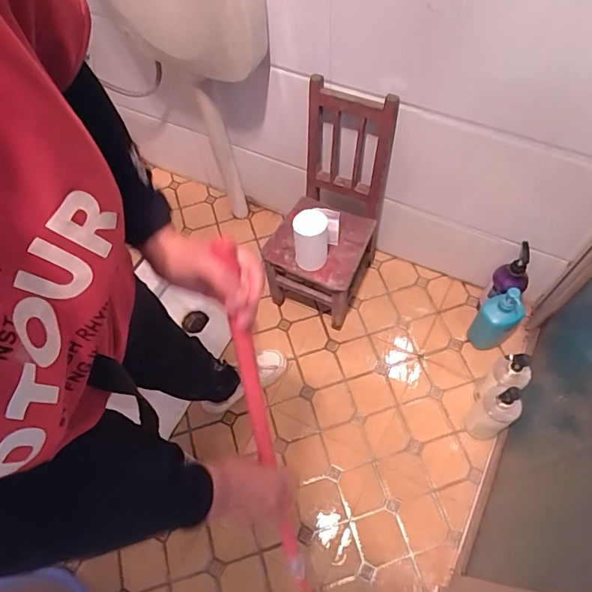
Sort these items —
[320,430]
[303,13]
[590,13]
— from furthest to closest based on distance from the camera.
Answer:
[320,430], [303,13], [590,13]

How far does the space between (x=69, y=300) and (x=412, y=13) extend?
0.856 m

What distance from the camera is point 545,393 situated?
41.49 inches

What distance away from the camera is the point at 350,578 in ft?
3.400

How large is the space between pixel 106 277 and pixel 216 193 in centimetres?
134.2

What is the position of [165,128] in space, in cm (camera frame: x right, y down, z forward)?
(-41.0, -52.8, 146.7)

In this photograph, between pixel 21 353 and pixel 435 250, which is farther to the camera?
pixel 435 250

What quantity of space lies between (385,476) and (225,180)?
1019mm

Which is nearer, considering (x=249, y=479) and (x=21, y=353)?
(x=21, y=353)

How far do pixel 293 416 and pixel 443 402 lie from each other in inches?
15.62

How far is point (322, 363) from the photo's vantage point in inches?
51.40

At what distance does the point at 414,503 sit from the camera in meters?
1.106

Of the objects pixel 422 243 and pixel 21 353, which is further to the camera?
pixel 422 243

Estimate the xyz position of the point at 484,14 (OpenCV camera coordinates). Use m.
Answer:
(0.324, -0.483, 0.799)

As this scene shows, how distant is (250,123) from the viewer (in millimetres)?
1276

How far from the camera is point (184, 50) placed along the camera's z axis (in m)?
0.976

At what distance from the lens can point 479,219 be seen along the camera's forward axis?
1.158 m

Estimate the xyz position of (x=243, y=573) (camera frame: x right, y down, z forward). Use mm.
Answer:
(-120, 632, 1059)

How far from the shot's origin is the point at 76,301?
1.044 feet

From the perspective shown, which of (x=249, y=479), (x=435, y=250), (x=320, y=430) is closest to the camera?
(x=249, y=479)

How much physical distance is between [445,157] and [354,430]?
0.697m

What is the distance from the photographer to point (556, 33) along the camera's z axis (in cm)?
81.3

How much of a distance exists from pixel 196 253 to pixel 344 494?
2.904 feet
